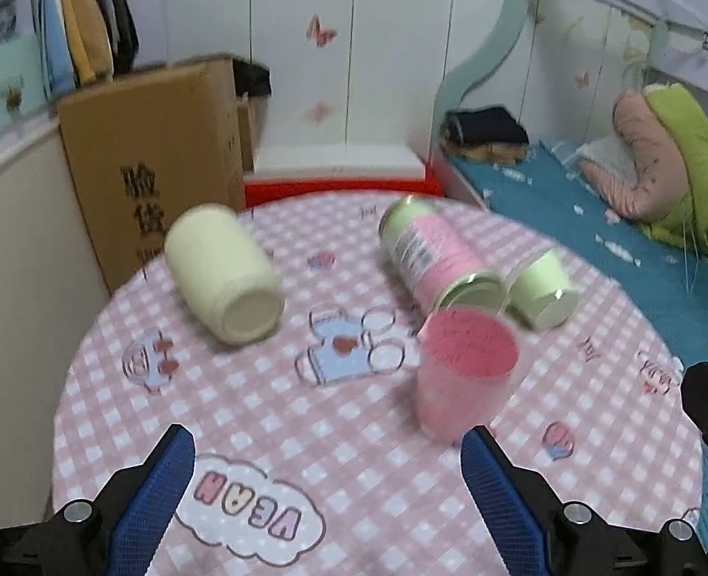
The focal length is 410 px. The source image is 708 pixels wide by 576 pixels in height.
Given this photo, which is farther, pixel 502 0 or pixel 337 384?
pixel 502 0

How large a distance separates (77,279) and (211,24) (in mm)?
1095

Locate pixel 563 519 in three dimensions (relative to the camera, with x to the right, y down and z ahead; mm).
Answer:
(45, 47, 66)

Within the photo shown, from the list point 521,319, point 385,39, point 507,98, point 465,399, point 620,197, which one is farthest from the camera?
point 507,98

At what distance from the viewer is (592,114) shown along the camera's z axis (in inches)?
64.71

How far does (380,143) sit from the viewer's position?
1708 millimetres

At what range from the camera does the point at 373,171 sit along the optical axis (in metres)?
1.447

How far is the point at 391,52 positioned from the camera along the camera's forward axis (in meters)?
1.459

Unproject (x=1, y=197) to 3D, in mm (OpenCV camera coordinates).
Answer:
(-777, -227, 630)

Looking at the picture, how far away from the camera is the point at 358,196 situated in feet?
1.758

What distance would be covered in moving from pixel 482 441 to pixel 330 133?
171.6 cm

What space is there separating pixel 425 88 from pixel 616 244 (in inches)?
39.38

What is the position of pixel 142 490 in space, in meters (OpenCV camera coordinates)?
(-0.047, 0.045, 0.073)

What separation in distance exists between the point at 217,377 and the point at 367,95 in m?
1.567

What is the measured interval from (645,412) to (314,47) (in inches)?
63.80

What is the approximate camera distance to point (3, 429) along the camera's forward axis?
591 mm

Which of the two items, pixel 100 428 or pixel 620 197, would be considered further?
pixel 620 197

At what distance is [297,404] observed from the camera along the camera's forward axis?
27.2cm

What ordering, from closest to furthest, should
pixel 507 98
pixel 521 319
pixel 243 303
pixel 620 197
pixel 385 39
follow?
pixel 243 303 → pixel 521 319 → pixel 620 197 → pixel 385 39 → pixel 507 98

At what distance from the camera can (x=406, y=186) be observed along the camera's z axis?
146.3cm

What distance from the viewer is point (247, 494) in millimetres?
214

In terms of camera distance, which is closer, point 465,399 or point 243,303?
point 465,399

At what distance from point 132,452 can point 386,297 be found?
24.9cm
